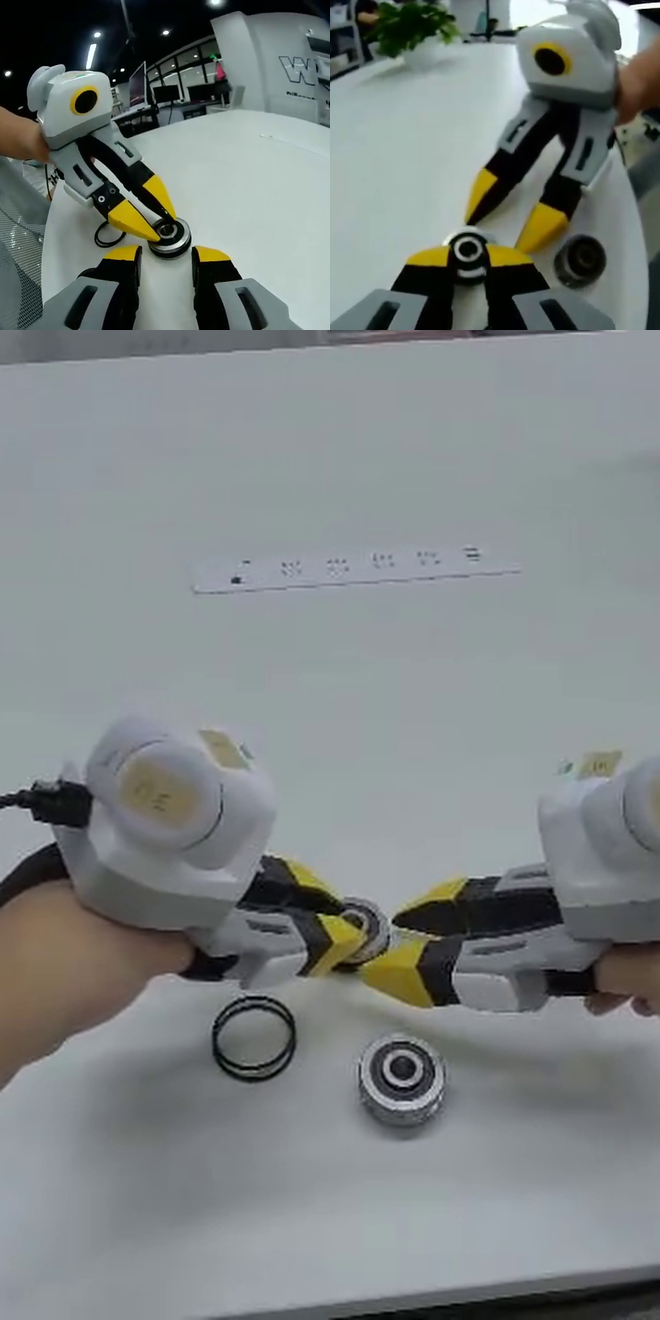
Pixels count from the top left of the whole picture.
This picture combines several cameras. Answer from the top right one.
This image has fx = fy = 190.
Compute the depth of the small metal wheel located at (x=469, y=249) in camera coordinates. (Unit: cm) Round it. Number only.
12
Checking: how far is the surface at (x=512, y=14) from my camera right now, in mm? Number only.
3623
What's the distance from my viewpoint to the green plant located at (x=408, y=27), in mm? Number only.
456
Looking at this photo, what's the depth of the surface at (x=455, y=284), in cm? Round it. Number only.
12
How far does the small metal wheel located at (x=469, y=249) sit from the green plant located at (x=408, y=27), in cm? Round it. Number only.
68
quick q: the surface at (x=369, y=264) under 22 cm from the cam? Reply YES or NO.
YES.
